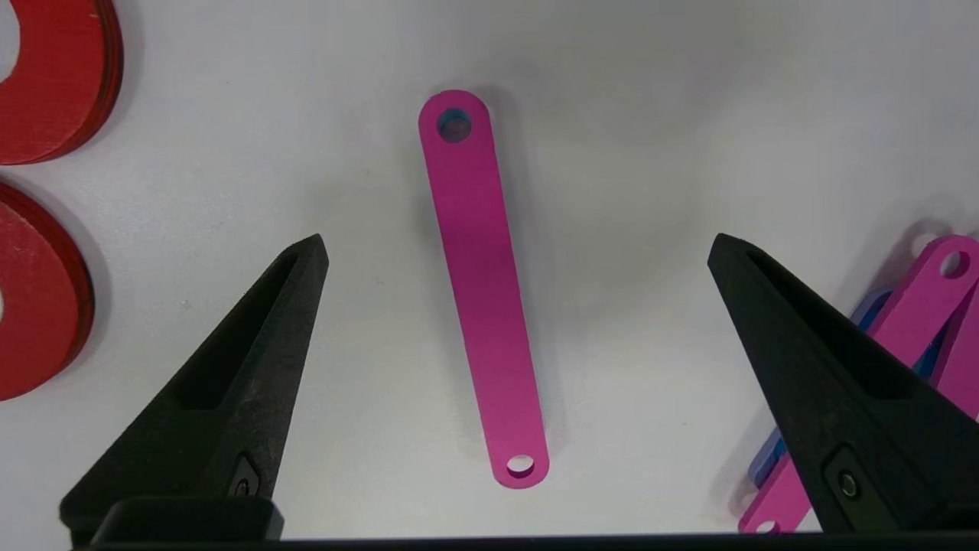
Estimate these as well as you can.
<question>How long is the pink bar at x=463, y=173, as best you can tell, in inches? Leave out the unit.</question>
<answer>5.1</answer>
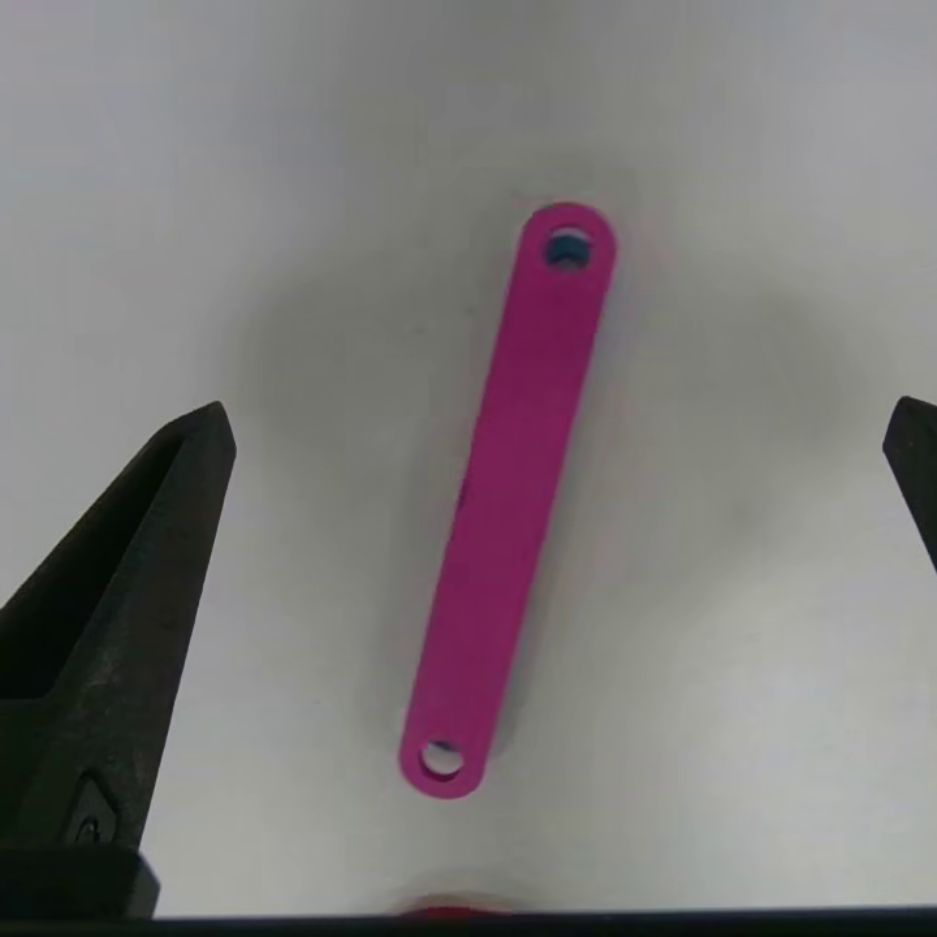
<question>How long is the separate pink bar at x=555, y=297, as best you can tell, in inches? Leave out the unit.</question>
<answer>5.2</answer>
